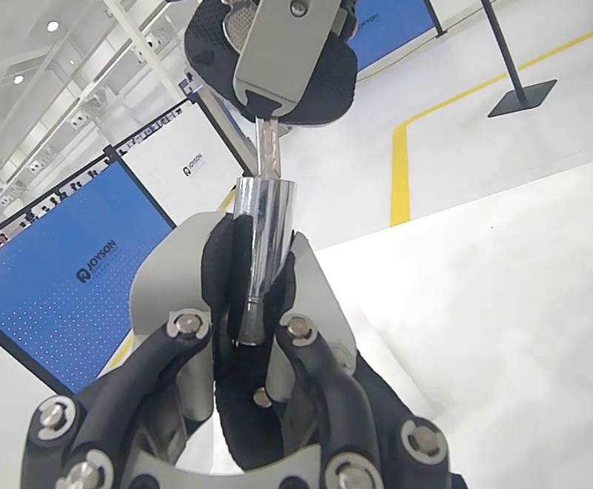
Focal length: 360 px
depth of the lock near (x=260, y=262)
a: 30.9 cm
b: 10.1 cm
c: 17.7 cm
d: 53.9 cm
Answer:
b
depth of the key near (x=268, y=149)
a: 24.4 cm
b: 5.3 cm
c: 11.4 cm
d: 2.5 cm
Answer:
c
depth of point (x=228, y=62)
a: 11.0 cm
b: 17.6 cm
Answer:
a
depth of point (x=511, y=2)
a: 398.7 cm
b: 225.7 cm
Answer:
a
depth of the keyhole near (x=264, y=184)
a: 20.1 cm
b: 14.2 cm
c: 7.1 cm
d: 10.0 cm
Answer:
d
depth of point (x=236, y=278)
a: 5.4 cm
b: 2.9 cm
c: 19.6 cm
d: 10.3 cm
Answer:
d
